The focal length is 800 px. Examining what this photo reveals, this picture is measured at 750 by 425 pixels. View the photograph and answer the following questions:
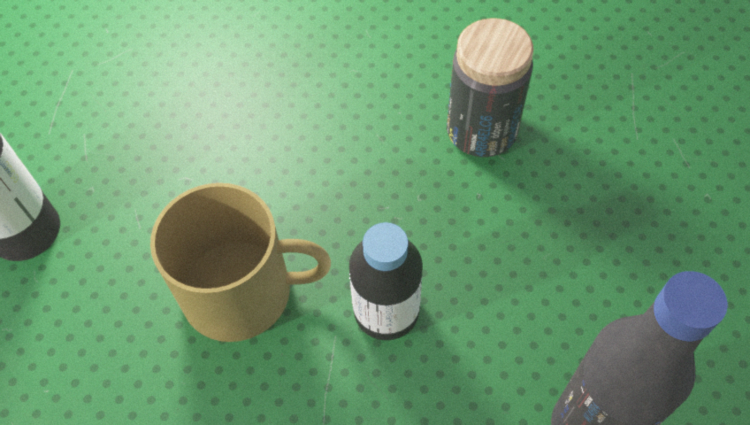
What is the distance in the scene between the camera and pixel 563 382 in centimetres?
60.3

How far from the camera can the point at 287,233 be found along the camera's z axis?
26.42 inches

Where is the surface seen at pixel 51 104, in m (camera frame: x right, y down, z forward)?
(-0.302, -0.101, 0.745)

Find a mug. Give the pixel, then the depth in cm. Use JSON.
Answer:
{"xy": [222, 254], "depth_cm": 65.8}

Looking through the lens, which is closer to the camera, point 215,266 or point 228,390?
point 228,390

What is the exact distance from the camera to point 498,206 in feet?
2.231

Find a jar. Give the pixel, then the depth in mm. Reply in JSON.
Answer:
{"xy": [489, 87], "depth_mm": 621}

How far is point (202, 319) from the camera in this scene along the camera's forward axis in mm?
590

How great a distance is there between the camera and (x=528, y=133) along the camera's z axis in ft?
2.354

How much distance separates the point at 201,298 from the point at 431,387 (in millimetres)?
185

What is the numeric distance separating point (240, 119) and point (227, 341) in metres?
0.215

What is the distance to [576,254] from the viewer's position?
0.656 m

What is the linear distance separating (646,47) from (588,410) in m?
0.412

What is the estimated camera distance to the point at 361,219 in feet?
2.220

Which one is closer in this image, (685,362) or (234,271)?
(685,362)

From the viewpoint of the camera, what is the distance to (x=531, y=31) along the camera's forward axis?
778mm

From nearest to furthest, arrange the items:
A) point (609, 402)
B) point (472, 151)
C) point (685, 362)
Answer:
point (685, 362), point (609, 402), point (472, 151)

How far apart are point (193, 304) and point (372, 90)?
0.928 feet

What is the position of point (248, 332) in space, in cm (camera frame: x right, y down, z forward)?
(-9.8, 9.2, 61.4)
